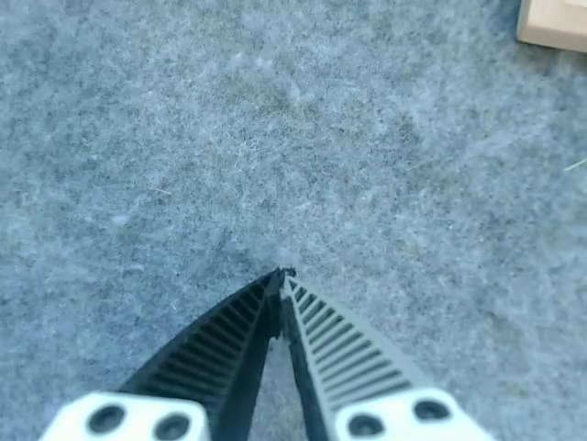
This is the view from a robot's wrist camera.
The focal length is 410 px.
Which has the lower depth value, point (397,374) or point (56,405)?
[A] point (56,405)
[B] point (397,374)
[B]
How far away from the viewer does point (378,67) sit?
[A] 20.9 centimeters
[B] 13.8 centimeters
[B]
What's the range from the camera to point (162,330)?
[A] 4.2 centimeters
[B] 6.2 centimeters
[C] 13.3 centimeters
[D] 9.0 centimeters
[C]
